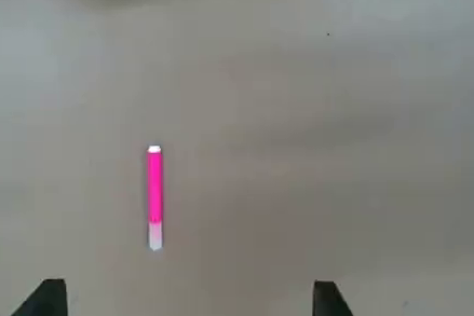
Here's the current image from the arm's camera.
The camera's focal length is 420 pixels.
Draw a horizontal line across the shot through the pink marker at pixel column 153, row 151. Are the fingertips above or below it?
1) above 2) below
2) below
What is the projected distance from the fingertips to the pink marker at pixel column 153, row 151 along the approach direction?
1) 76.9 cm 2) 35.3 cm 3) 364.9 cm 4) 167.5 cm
2) 35.3 cm
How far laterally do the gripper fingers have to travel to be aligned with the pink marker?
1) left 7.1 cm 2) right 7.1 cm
1) left 7.1 cm
